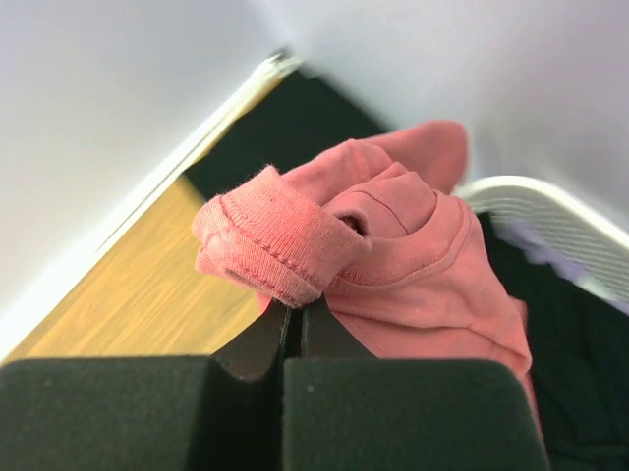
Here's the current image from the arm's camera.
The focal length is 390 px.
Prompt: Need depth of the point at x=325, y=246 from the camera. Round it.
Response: 11 centimeters.

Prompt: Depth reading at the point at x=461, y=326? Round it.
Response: 16 centimeters.

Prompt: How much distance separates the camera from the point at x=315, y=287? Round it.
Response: 11 centimeters.

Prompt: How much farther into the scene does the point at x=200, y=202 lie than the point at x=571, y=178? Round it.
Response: 27 centimeters.

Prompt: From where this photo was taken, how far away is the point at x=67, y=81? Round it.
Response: 49 centimeters.

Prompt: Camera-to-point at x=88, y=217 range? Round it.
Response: 65 centimeters.

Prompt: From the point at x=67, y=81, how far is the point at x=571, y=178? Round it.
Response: 58 centimeters.

